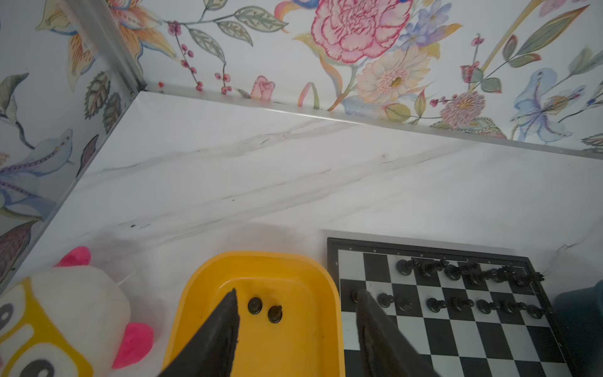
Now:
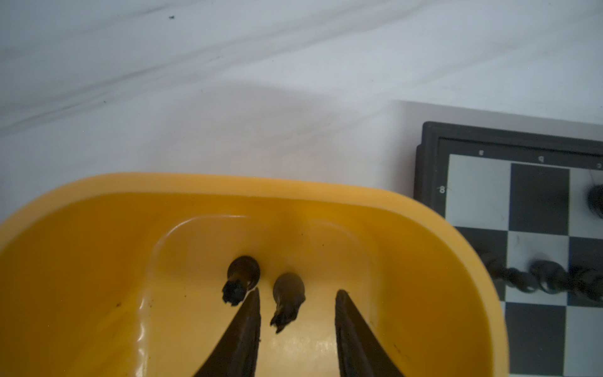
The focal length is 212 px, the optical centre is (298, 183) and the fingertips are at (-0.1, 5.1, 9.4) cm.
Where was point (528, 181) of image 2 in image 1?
[371, 260]
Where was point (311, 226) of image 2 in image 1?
[285, 282]
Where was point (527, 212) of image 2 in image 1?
[372, 273]
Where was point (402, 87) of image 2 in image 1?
[322, 224]
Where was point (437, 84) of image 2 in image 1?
[337, 222]
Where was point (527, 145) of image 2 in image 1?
[368, 245]
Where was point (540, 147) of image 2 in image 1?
[373, 246]
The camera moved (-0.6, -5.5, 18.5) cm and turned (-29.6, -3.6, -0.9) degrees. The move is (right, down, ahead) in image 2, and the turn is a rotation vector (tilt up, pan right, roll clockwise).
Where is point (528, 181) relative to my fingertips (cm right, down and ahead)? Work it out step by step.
Match in image 1: (371, 260)
Lens distortion: small
With the camera's turn undone = (371, 260) rotated by (29.6, 3.6, 0.9) degrees = (382, 149)
Disparity in x = 382 - 528 = -146 px
Pixels from centre = 382 - 298 = 84 px
Depth = (focal length * move right - pixels from centre * move ahead) / disparity = (212 * (-0.6) - 84 * 18.5) / (-146) = (-127.2 - 1554) / (-146) = -1681.2 / (-146) = 11.5 cm
Right of the camera = (x - centre x) * depth / focal length = (528 - 298) * 11.5 / 212 = 12.5 cm
Down from the camera = (y - centre y) * depth / focal length = (181 - 183) * 11.5 / 212 = -0.1 cm
From the fingertips = (right, down, depth) - fingertips = (12.5, -0.1, 11.5) - (-0.1, 5.1, 9.4) = (12.6, -5.2, 2.1) cm
Would closing now pinch that exact spot? no
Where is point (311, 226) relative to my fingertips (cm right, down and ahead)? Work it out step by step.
Match in image 1: (285, 282)
Lens distortion: small, but non-square pixels can throw off triangulation
Estimated depth ~ 12.4 cm
Right of the camera = (x - centre x) * depth / focal length = (311 - 298) * 12.4 / 212 = 0.8 cm
Down from the camera = (y - centre y) * depth / focal length = (226 - 183) * 12.4 / 212 = 2.5 cm
From the fingertips = (right, down, depth) - fingertips = (0.8, 2.5, 12.4) - (-0.1, 5.1, 9.4) = (0.9, -2.6, 3.0) cm
Would closing now pinch that exact spot? no
